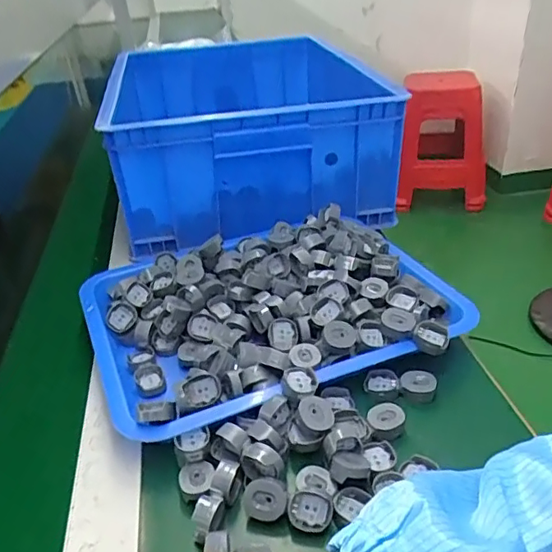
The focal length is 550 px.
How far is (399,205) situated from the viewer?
7.631 feet

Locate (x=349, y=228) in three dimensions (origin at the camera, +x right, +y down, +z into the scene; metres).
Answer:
(0.078, -0.050, 0.587)

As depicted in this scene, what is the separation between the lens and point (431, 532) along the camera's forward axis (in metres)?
0.26

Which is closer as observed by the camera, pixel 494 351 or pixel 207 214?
pixel 207 214

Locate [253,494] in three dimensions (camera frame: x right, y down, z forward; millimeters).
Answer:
(-15, 145, 367)

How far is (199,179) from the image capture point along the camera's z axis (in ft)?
2.10

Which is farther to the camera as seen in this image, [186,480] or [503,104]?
[503,104]

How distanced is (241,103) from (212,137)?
1.399ft

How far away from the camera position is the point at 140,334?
1.692 ft

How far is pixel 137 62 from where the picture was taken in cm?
96.3

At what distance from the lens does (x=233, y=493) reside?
1.275ft

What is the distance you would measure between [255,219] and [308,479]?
0.37 metres

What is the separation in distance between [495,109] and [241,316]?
6.796 feet

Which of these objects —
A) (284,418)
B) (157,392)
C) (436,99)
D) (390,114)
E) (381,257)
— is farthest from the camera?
(436,99)

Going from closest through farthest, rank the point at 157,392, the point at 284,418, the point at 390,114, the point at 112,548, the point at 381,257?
the point at 112,548 → the point at 284,418 → the point at 157,392 → the point at 381,257 → the point at 390,114

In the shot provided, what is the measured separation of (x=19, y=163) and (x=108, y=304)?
4.163 feet

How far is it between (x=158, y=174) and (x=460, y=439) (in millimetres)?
420

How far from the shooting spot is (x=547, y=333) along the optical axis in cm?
162.3

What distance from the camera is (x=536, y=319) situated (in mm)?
1630

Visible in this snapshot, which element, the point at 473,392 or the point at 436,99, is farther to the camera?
the point at 436,99

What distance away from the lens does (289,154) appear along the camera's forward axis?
0.63 meters

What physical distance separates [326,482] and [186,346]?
7.32 inches

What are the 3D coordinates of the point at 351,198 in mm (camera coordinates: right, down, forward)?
(94, -96, 685)
